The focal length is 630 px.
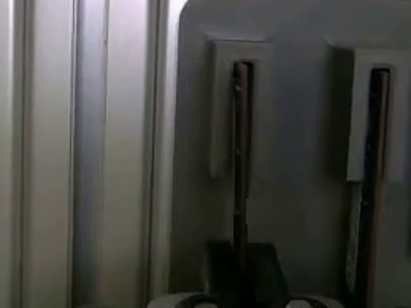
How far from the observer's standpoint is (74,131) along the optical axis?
18.8cm

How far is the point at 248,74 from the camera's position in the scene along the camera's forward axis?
0.168 meters

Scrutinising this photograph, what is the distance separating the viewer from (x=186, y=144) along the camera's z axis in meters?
0.182

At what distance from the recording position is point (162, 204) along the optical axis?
19.1 cm

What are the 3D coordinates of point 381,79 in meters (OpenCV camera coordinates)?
(0.045, -0.019, 0.160)

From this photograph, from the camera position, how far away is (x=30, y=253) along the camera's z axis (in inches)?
7.66

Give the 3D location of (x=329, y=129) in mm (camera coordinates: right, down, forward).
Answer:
(36, -7, 181)

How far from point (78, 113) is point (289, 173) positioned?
0.065m

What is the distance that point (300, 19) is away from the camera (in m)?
0.177

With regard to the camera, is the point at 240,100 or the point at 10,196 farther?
the point at 10,196

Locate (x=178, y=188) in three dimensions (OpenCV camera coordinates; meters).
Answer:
(-0.008, 0.010, 0.185)

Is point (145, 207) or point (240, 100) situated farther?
point (145, 207)

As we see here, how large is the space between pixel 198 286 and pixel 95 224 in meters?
0.036

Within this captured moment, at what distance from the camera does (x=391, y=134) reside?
0.165m

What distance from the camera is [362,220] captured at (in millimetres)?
185

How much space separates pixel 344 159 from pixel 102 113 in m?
0.072

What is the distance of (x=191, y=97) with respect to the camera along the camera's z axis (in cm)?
17.9

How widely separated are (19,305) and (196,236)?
0.060 m

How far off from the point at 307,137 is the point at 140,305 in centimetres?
7.4

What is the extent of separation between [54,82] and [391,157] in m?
0.099
